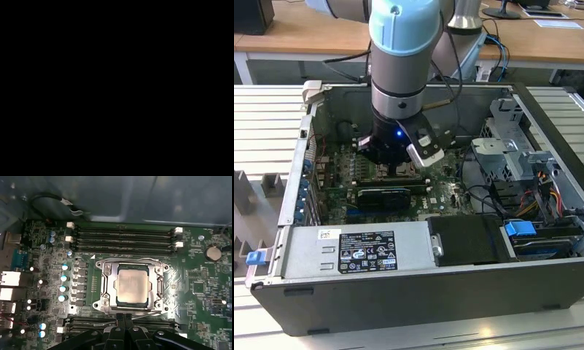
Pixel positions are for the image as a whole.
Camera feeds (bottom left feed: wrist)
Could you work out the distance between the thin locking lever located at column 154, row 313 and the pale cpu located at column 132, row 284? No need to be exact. around 5 centimeters
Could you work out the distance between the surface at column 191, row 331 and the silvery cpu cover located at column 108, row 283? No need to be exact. around 13 centimeters
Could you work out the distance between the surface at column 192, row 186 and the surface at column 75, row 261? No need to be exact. around 16 centimeters
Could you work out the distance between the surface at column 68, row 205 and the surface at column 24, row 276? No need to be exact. around 10 centimeters
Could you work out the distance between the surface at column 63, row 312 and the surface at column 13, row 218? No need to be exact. around 13 centimeters
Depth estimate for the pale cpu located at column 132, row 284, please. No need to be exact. around 19 centimeters
